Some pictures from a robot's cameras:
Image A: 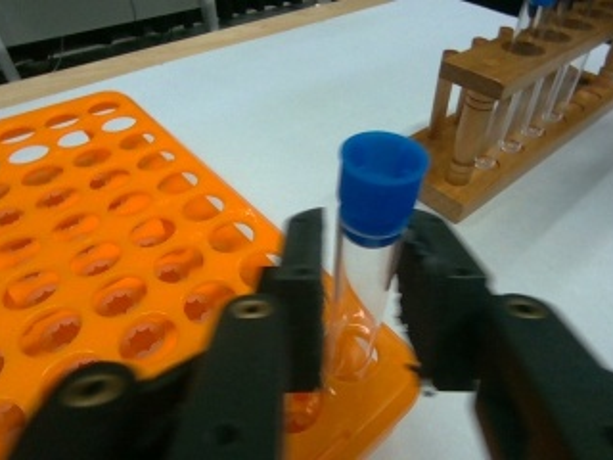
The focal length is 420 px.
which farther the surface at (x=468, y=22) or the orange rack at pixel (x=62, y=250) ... The surface at (x=468, y=22).
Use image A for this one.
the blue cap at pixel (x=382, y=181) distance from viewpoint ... 7 cm.
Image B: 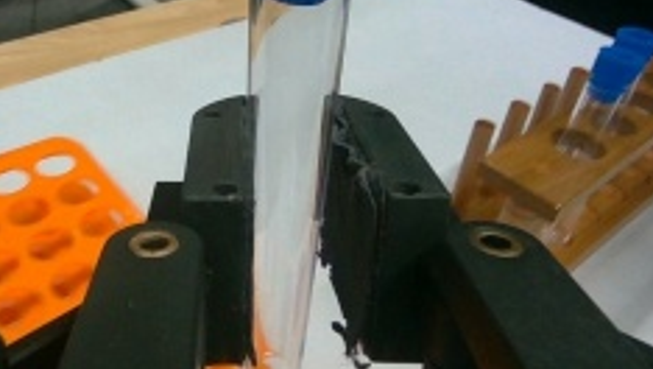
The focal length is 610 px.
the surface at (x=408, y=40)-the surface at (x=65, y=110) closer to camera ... The surface at (x=65, y=110).
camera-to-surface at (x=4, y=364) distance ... 6 cm.
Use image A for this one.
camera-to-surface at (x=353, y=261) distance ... 9 cm.
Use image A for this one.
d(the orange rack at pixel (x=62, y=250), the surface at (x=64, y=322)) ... 3 cm.
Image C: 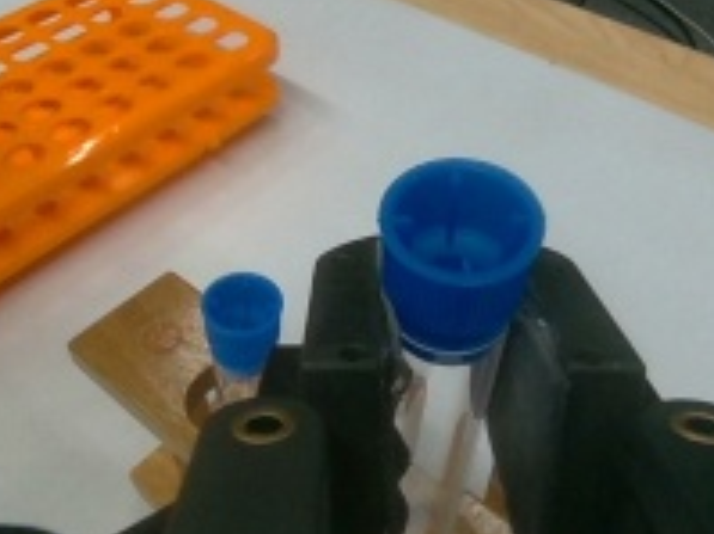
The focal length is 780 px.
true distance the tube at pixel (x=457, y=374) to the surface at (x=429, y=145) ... 32 cm.
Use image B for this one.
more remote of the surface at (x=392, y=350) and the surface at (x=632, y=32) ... The surface at (x=632, y=32).
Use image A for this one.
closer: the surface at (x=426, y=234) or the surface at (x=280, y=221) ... The surface at (x=426, y=234).
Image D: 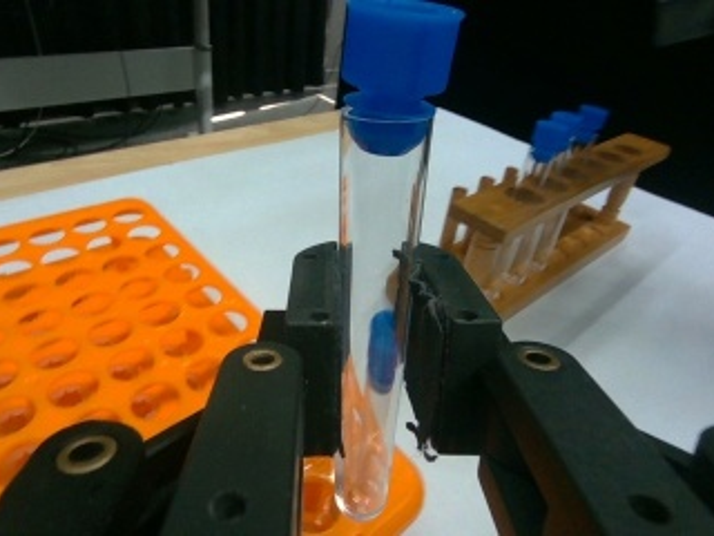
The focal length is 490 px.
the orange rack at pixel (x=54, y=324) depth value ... 20 cm.
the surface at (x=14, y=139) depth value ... 174 cm.
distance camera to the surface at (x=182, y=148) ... 52 cm.
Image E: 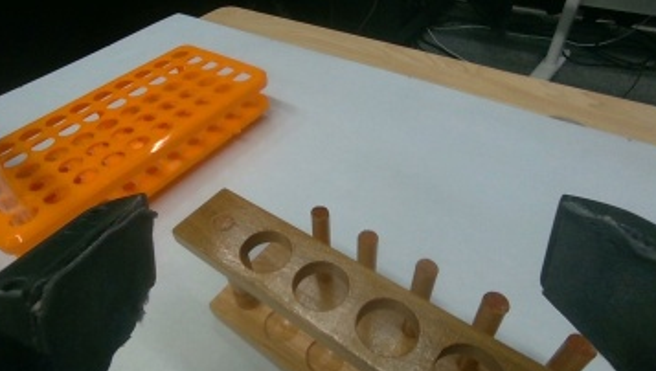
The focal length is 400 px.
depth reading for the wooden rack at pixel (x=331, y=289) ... 17 cm.
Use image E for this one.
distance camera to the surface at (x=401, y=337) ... 15 cm.
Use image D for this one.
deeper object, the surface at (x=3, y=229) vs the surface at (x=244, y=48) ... The surface at (x=244, y=48).
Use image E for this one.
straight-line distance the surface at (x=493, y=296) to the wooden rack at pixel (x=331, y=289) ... 7 cm.
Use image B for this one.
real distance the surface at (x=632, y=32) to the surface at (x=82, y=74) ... 33 cm.
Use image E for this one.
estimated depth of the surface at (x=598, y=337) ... 8 cm.
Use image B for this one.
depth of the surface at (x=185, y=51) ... 45 cm.
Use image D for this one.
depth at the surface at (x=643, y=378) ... 30 cm.
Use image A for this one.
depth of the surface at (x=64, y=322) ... 14 cm.
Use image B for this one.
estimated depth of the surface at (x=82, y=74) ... 41 cm.
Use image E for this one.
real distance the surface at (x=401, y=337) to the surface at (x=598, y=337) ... 9 cm.
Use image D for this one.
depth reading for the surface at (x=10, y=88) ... 139 cm.
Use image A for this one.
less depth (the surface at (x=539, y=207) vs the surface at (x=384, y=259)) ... The surface at (x=384, y=259).
